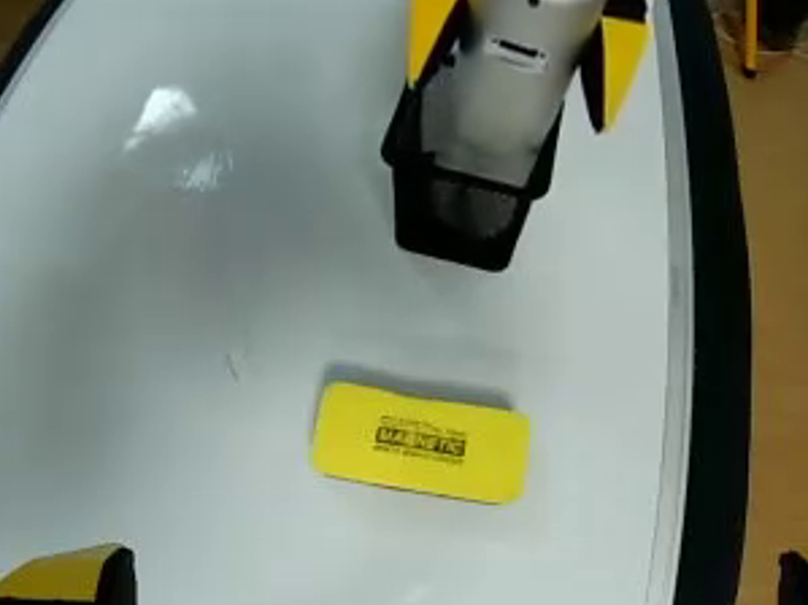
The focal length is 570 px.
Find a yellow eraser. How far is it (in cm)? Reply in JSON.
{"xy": [379, 436], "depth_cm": 28.3}
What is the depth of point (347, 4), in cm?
41.6
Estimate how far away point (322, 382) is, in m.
0.32
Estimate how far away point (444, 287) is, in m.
0.34
